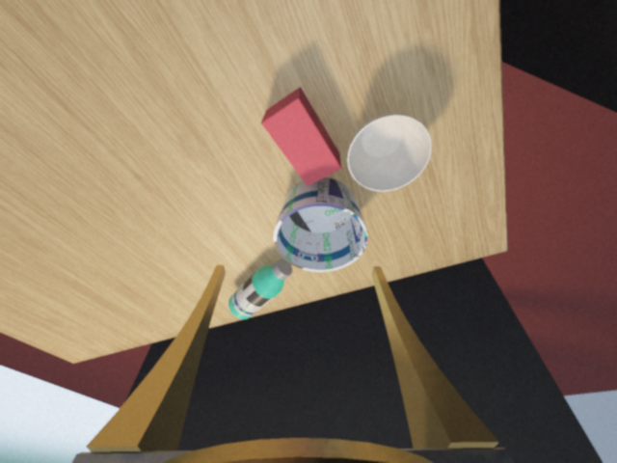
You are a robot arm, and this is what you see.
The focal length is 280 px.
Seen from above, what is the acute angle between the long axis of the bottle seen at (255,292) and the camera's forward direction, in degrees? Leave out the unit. 37
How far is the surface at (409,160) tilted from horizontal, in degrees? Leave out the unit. 66
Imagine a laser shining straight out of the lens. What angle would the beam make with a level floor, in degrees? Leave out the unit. 48
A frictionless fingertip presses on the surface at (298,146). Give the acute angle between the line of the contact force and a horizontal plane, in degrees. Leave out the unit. 90
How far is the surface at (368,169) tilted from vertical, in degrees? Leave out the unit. 27
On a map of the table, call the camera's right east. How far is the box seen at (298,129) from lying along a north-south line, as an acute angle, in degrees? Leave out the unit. 34
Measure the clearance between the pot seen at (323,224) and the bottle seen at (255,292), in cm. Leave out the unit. 5
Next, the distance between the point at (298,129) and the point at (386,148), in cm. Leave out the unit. 11
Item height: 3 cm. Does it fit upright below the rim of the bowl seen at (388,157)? yes
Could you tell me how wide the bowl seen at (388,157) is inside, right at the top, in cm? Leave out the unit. 8
